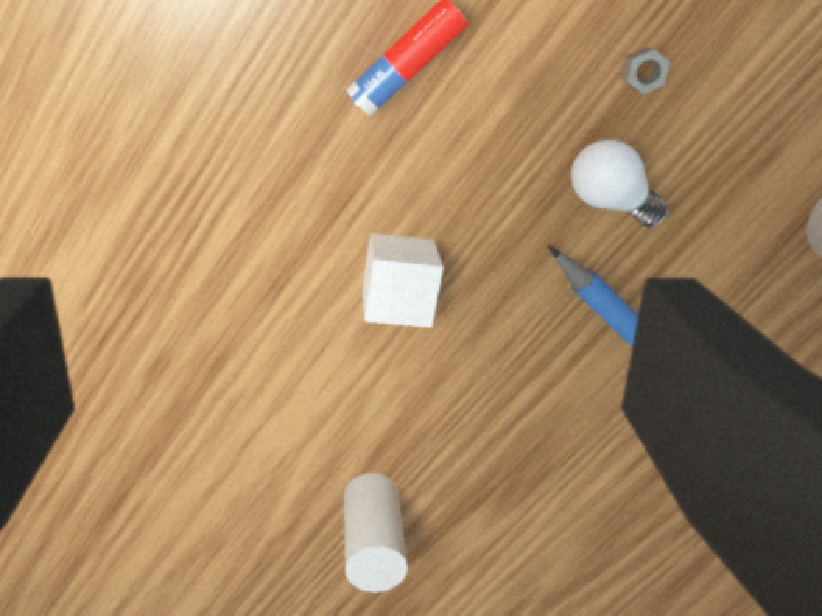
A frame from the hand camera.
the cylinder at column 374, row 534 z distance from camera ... 41 centimeters
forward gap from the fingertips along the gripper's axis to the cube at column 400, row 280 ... 24 centimeters
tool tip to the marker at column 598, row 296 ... 32 centimeters
